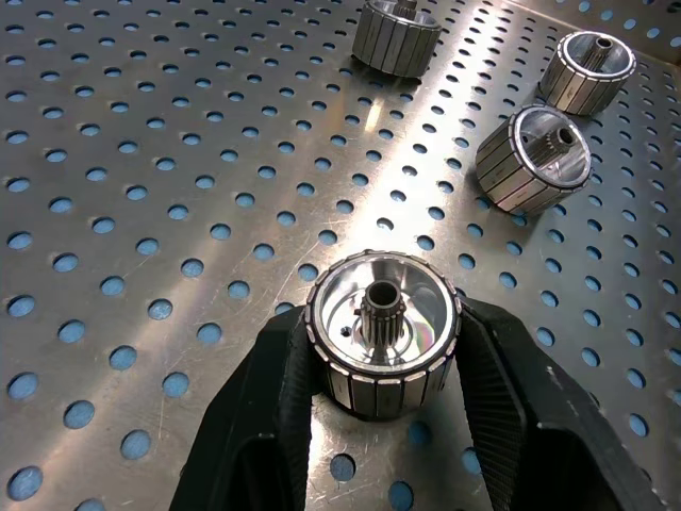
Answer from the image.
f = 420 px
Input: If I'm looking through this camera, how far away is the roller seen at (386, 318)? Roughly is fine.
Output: 0.09 meters
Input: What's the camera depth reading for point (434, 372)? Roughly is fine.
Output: 0.10 meters
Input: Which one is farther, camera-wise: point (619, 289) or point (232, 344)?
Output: Point (619, 289)
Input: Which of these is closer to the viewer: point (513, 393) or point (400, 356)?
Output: Point (513, 393)
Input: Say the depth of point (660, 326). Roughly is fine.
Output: 0.14 meters
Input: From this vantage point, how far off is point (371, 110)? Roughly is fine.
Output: 0.18 meters
